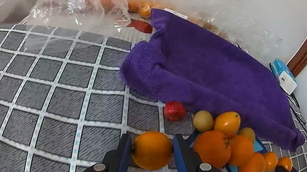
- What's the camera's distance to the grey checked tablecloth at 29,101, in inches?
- Around 4.9 inches.
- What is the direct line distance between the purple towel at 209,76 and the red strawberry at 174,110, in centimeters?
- Looks like 12.2 centimeters.
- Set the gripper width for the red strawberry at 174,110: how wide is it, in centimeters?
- It measures about 2.5 centimeters.
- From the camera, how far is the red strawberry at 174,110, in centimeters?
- The camera is 16.0 centimeters from the red strawberry at 174,110.
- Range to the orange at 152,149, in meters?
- Depth: 0.108 meters.
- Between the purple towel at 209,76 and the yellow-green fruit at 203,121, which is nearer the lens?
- The yellow-green fruit is nearer the lens.
